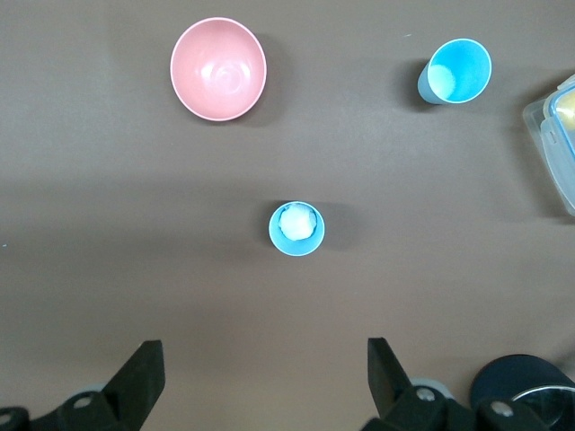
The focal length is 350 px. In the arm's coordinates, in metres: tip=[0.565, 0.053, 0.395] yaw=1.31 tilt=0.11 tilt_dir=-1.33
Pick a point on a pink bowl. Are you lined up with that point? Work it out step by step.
Pink bowl: pixel (218, 69)
Where the gripper would land: (304, 214)
Gap right in the picture ≈ -0.124 m
Gap up in the picture ≈ 0.214 m
Picture right, in the arm's axes = (cos(yaw), sin(yaw)) = (cos(1.31), sin(1.31)) = (0.258, 0.966)
Picture up, in the arm's axes = (-sin(yaw), cos(yaw)) = (-0.966, 0.258)
Move = gap right × picture right + gap up × picture up = -0.124 × (0.258, 0.966) + 0.214 × (-0.966, 0.258) = (-0.239, -0.065) m
Goal = tip + move = (0.565, 0.053) + (-0.239, -0.065) = (0.326, -0.012) m
Distance to move = √((-0.239)² + (-0.065)²) = 0.248 m
Lined up (within 0.02 m)? 0.248 ≥ 0.02, so no
